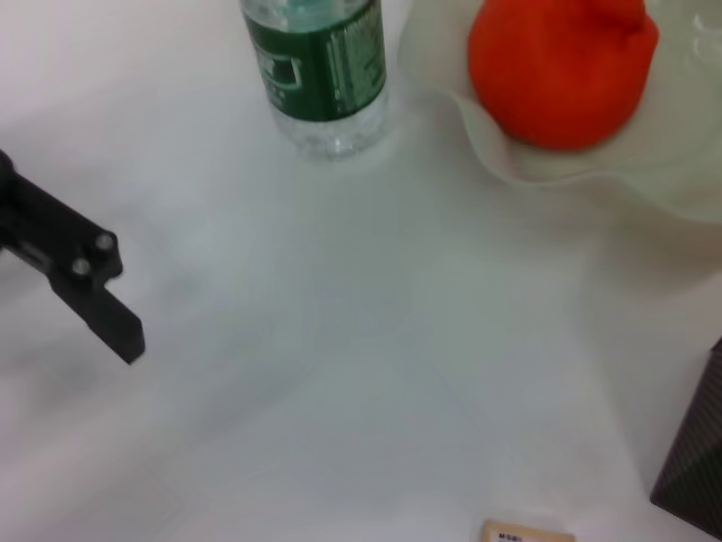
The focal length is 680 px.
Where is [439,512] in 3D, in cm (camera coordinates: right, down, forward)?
(2.6, 8.9, 25.6)

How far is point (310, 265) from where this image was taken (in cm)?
31.6

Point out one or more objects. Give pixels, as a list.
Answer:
- eraser (529,531)

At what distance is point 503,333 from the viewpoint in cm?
29.0

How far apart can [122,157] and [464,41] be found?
0.606ft

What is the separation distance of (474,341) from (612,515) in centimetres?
8.3

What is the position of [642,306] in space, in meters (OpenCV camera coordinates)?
(0.116, 0.014, 0.291)

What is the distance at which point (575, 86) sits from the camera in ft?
0.987

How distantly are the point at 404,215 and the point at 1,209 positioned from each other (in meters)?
0.171

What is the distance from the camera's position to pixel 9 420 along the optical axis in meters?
0.290

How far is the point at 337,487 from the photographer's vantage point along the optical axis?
0.865ft

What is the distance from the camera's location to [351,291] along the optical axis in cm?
30.7

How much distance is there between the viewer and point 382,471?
265 mm

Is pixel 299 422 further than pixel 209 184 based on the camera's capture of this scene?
No

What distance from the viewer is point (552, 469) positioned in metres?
0.260

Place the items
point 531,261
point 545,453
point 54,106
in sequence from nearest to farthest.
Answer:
1. point 545,453
2. point 531,261
3. point 54,106

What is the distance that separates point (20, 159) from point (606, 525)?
33.1 cm

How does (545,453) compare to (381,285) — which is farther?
(381,285)
